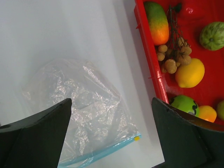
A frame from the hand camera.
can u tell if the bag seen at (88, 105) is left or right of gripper left
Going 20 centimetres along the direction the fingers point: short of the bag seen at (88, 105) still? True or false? False.
